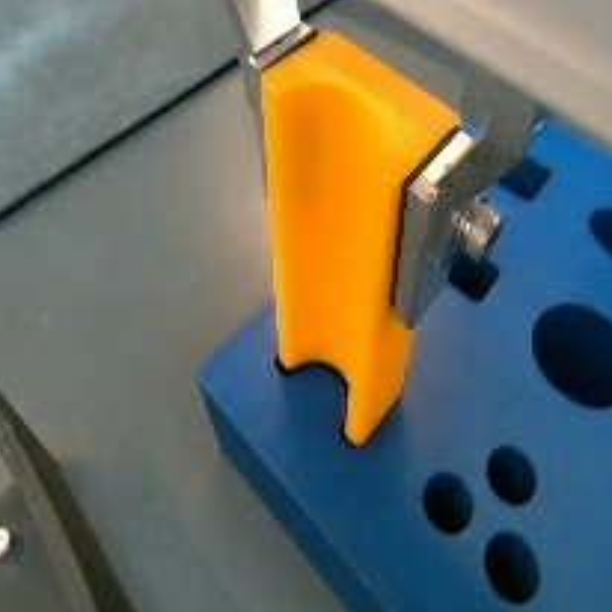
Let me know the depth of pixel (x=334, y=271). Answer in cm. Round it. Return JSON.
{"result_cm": 16}
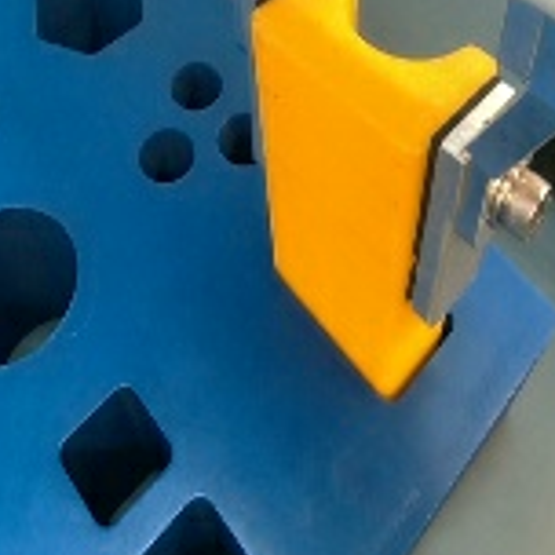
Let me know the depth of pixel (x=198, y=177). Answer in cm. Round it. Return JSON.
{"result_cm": 19}
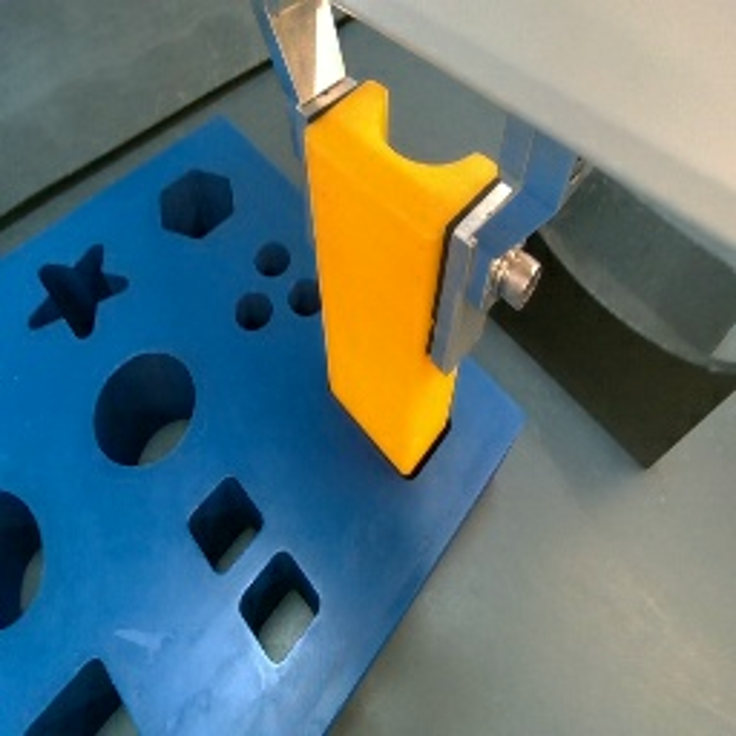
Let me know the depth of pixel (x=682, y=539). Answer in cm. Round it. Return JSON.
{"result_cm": 23}
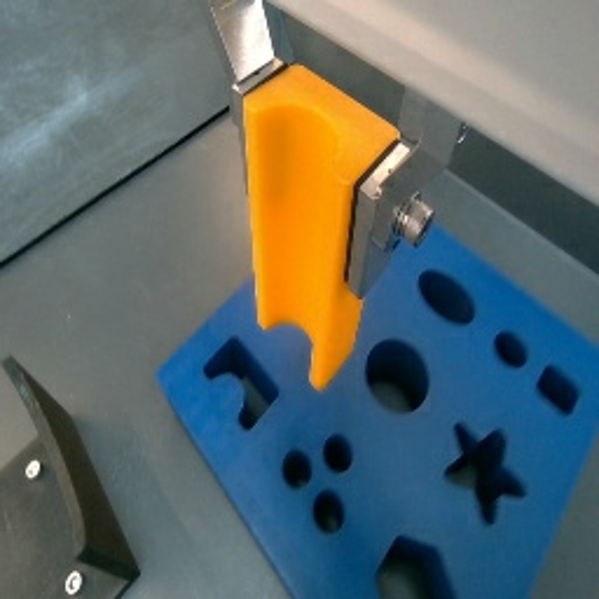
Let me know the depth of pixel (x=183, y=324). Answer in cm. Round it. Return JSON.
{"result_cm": 33}
